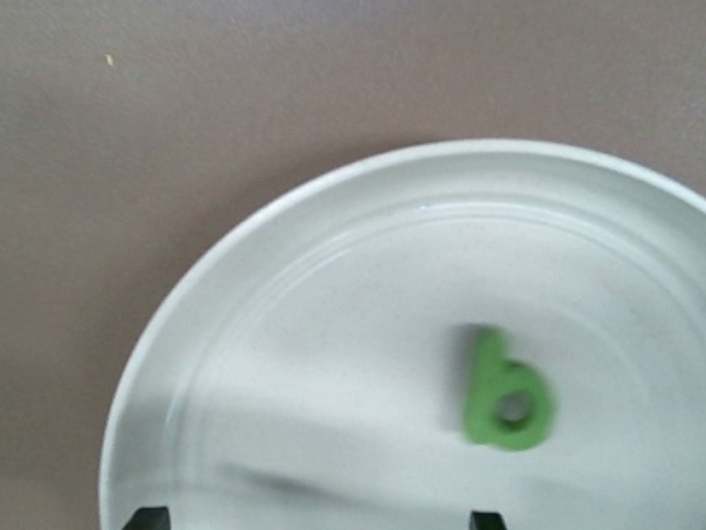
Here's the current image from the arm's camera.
camera depth of the point at column 381, row 525 (meters) = 0.194
est. distance the point at column 34, row 495 to the point at column 40, row 140 (meters) = 0.106
camera depth of the point at column 40, row 140 (meters) = 0.179
spatial distance the point at column 563, row 316 to the point at column 653, row 326 (meters) = 0.025
